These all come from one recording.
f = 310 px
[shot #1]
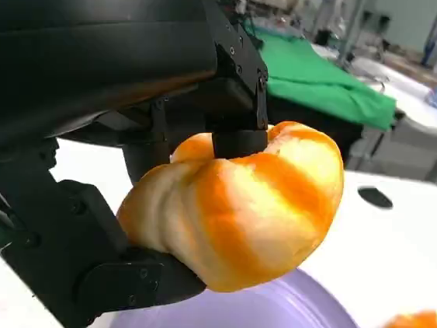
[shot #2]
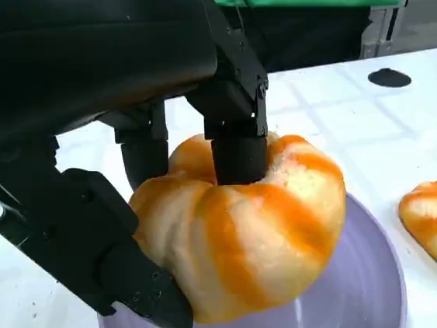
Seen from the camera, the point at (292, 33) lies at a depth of 0.616 m.
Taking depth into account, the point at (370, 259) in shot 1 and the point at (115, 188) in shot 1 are 0.320 m apart.
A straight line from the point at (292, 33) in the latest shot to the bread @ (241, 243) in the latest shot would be 0.611 m long.
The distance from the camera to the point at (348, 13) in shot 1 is 1.142 m.
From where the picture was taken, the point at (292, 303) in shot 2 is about 0.201 m away.
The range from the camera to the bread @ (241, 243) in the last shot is 0.100 m.
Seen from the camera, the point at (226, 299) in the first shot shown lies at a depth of 0.269 m.
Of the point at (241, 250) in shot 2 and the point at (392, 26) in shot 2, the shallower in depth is the point at (241, 250) in shot 2.
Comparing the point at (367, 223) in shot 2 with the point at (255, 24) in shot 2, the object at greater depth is the point at (255, 24) in shot 2.
